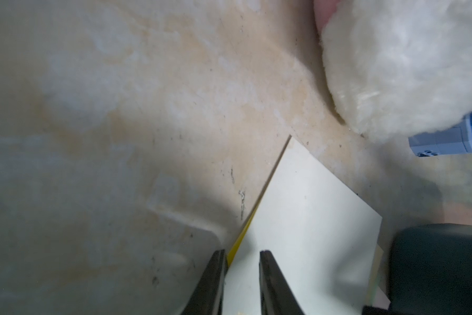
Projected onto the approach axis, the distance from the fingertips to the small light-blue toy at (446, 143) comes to 14 centimetres.
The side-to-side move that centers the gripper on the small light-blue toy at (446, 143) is 26 centimetres right.
